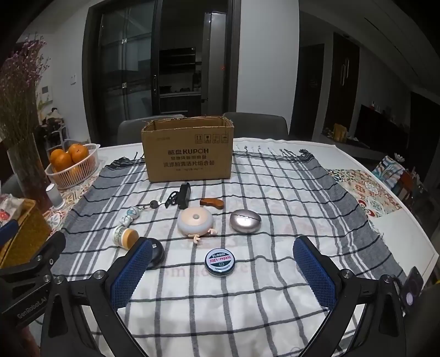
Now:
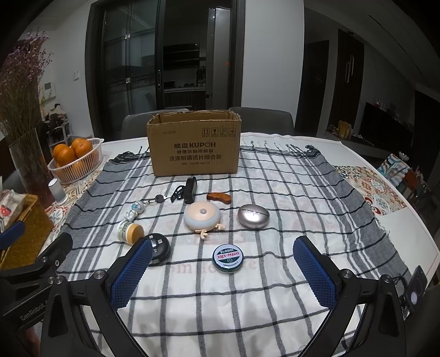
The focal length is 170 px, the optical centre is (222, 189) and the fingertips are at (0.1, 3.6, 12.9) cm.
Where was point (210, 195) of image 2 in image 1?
[203, 201]
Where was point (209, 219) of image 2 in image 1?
[202, 224]
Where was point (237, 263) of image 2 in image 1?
[229, 267]
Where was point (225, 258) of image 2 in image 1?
[217, 262]
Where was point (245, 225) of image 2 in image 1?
[237, 229]
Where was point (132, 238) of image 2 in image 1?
[127, 243]
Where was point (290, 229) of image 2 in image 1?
[282, 233]
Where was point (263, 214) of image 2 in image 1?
[255, 218]
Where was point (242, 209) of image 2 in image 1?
[234, 214]
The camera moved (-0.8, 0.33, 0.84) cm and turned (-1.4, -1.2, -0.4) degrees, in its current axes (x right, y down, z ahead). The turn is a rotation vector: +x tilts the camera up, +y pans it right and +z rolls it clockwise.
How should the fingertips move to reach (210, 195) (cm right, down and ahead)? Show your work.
Match in image 1: (203, 201)
Lens distortion: small
Without the rotation = (203, 201) rotated by (1.4, 1.2, 0.4) degrees = (207, 197)
Disparity in x = 207 - 210 = -3 px, too small to triangulate
Depth by eye ≈ 37.8 cm
Right of the camera ≈ -2.7 cm
Down from the camera ≈ 1.5 cm
Offset = (right, down, depth) - fingertips = (-2.7, 1.5, 37.8) - (0.1, 3.6, 12.9) = (-2.8, -2.1, 24.9) cm
Is that point where the fingertips would close? no
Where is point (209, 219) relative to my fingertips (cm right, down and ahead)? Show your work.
Match in image 1: (202, 224)
Lens distortion: small
Without the rotation = (202, 224) rotated by (1.4, 1.2, 0.4) degrees = (205, 219)
Disparity in x = 205 - 209 = -4 px, too small to triangulate
Depth by eye ≈ 29.9 cm
Right of the camera ≈ -2.3 cm
Down from the camera ≈ 5.5 cm
Offset = (right, down, depth) - fingertips = (-2.3, 5.5, 29.9) - (0.1, 3.6, 12.9) = (-2.4, 1.9, 17.0) cm
Is that point where the fingertips would close? no
